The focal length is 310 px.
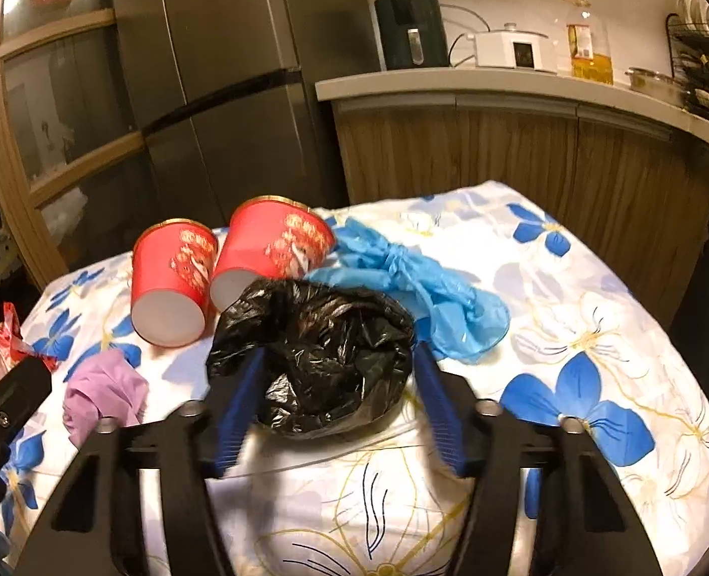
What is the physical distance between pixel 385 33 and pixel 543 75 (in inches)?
22.32

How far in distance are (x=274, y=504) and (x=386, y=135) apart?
0.764 meters

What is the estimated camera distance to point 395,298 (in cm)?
16.9

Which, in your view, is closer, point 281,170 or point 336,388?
point 336,388

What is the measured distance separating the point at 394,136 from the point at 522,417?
0.717m

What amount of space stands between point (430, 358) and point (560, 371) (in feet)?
0.308

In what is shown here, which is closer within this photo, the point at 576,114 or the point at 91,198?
the point at 576,114

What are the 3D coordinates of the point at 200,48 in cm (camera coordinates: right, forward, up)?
(-39.6, 53.8, 62.6)

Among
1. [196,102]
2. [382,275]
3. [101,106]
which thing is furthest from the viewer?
[101,106]

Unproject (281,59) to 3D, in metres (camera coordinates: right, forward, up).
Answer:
(-0.157, 0.525, 0.507)

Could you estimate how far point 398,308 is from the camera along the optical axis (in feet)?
0.438

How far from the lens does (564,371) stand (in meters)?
0.137

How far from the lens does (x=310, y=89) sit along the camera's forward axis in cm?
63.9

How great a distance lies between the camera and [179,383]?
15.8 cm

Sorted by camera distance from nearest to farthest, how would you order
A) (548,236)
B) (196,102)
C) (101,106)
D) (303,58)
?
(548,236) < (303,58) < (196,102) < (101,106)

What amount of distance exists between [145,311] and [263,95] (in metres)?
0.645

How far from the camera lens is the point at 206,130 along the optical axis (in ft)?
2.339

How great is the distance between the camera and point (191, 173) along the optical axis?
0.845 meters

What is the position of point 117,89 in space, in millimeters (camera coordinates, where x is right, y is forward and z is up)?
(-941, 743, 788)

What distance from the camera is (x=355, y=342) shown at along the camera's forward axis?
0.119 meters

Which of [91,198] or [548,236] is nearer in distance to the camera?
[548,236]

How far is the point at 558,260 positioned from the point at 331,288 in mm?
208

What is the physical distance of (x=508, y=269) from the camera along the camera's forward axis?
0.227m
